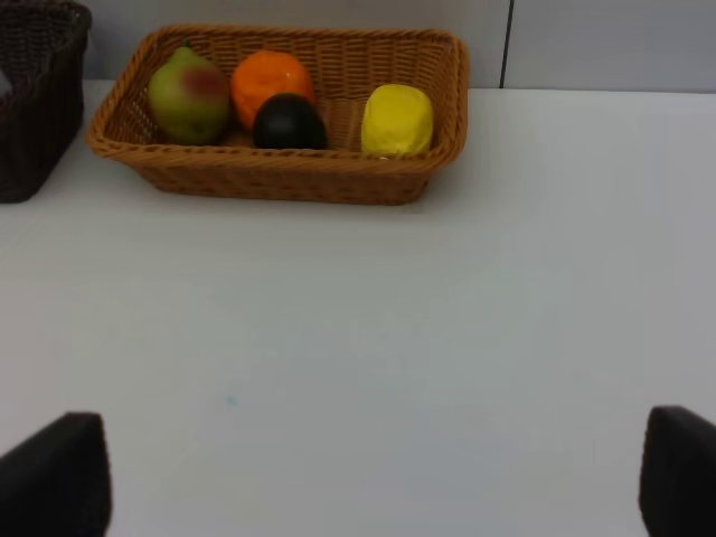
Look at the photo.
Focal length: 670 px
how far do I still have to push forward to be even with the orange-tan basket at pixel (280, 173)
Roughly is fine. About 40 centimeters along the axis.
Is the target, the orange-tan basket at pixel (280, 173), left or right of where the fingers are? Easy: left.
